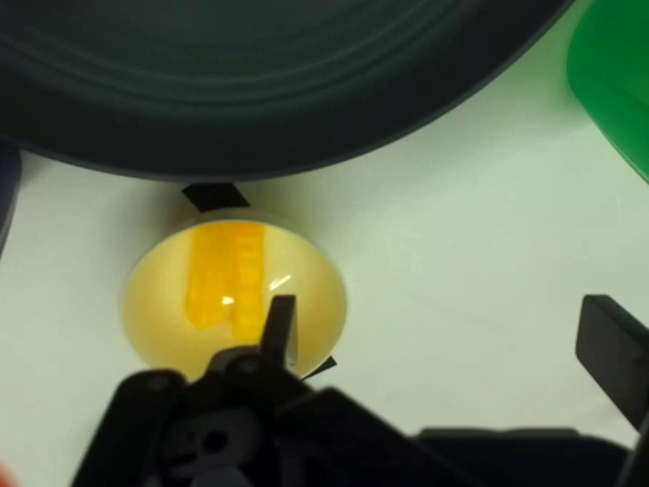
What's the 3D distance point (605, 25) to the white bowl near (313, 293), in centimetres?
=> 14.2 centimetres.
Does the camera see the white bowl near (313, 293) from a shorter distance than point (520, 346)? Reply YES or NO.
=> YES.
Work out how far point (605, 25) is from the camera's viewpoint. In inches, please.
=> 6.7 inches.
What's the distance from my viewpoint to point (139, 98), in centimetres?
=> 16.9 centimetres.
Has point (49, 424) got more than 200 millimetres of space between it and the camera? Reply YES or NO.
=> YES.
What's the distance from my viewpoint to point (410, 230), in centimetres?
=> 22.8 centimetres.
